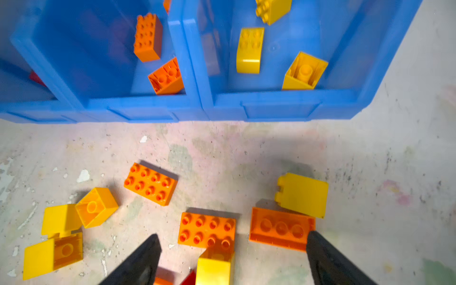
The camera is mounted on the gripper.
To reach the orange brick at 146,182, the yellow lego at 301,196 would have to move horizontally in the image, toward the left.
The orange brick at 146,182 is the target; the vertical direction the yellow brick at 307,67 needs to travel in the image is down.
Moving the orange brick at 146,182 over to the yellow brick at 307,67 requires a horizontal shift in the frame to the right.
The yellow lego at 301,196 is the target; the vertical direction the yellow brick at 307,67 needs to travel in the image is down.
